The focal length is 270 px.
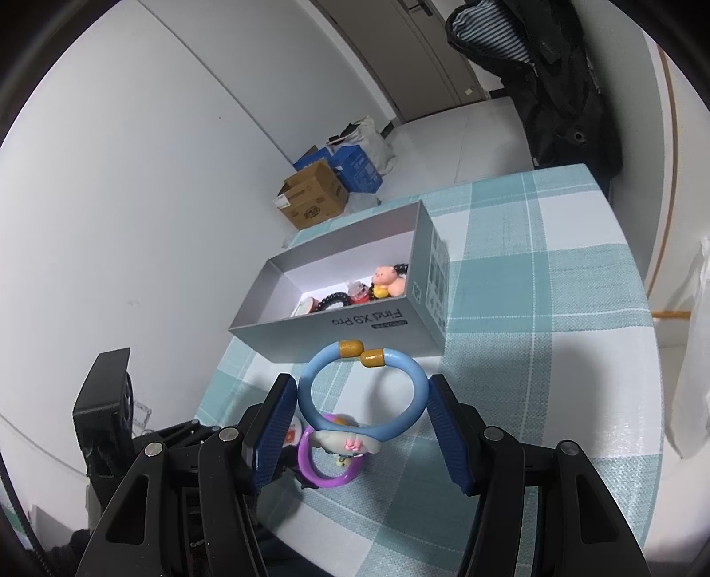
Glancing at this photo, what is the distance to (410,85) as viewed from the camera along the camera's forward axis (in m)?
1.787

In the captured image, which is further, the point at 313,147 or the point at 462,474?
the point at 313,147

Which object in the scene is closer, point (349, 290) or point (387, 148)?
point (349, 290)

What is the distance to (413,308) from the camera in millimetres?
144

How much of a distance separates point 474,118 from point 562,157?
1.683 meters

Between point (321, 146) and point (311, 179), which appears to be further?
point (321, 146)

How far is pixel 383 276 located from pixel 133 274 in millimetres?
996

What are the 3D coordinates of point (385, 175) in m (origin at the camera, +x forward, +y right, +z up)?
(1.509, 0.136, 0.796)

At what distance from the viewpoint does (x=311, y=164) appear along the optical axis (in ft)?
3.756

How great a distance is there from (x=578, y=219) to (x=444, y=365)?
17.0 centimetres

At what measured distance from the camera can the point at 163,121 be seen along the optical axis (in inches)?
28.00

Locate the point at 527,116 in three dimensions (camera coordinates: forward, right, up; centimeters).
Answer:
(30.9, 27.5, 31.9)

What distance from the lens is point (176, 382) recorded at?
2.832 ft

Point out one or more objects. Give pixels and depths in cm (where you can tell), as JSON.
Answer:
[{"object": "grey box", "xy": [351, 322], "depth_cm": 16.9}, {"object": "light blue bracelet", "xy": [363, 393]}, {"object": "black beaded band", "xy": [333, 301]}, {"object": "dark coat", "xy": [555, 84]}]

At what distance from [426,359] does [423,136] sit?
199.6 centimetres

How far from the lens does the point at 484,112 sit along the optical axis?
4.831 ft

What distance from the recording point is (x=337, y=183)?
1172 mm

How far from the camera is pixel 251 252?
3.753 ft
